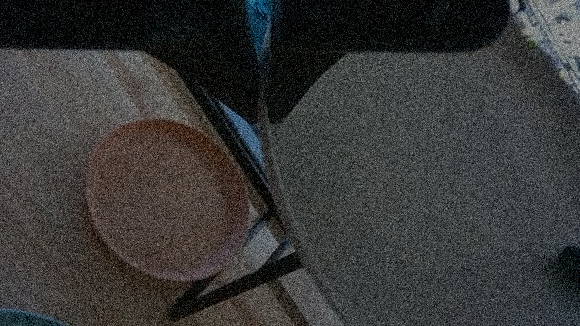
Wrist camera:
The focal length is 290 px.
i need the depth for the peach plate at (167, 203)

Approx. 12.7 inches.

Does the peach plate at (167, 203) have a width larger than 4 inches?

Yes.

